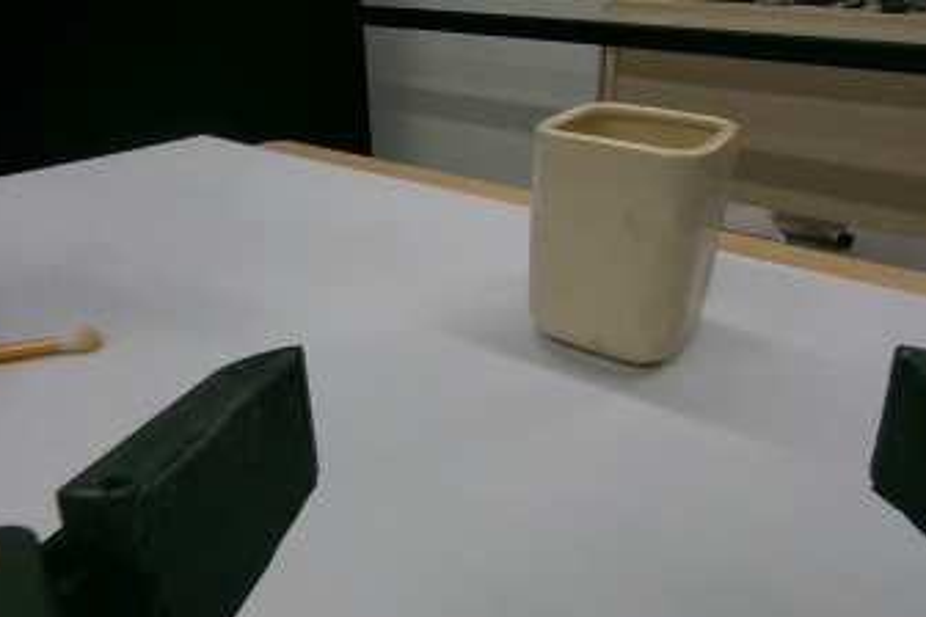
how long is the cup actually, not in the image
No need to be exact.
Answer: approximately 5 in
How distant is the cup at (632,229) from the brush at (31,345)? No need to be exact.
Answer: approximately 11 in
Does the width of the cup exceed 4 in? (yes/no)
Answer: no
